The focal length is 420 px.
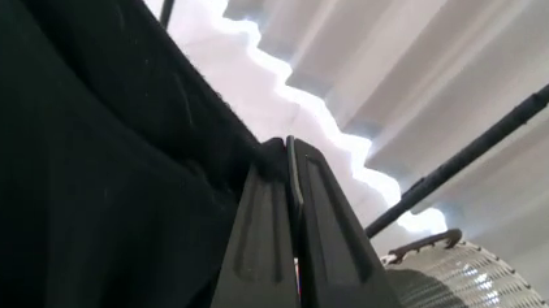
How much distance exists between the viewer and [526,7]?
40.72 inches

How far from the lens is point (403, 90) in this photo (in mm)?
1339

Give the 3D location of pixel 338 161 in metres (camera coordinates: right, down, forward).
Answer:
(0.216, 0.027, 1.448)

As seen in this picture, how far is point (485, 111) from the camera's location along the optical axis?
1.190 meters

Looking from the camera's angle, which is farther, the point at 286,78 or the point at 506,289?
the point at 286,78

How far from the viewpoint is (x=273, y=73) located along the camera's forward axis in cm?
156.6

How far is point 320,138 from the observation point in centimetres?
147.4

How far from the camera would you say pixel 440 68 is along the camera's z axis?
1244 millimetres

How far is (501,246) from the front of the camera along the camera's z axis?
1277 millimetres

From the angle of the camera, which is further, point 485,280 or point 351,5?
point 351,5

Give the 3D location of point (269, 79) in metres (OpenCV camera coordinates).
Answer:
(-0.019, -0.269, 1.542)

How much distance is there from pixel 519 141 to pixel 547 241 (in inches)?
11.72

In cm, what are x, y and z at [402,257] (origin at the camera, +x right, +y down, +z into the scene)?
(21.4, 17.5, 71.7)

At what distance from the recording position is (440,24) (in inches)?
46.67

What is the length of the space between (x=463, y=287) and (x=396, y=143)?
586mm

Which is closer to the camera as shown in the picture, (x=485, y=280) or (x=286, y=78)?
(x=485, y=280)

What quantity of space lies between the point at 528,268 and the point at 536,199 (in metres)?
0.238

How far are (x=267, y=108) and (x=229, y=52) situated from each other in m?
0.266

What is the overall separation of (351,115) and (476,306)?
0.749 meters

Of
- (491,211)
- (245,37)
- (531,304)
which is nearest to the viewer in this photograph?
(531,304)

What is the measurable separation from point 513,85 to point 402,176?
455 millimetres

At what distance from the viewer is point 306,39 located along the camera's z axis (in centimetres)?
147.8

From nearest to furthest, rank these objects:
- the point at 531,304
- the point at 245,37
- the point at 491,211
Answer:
the point at 531,304 → the point at 491,211 → the point at 245,37
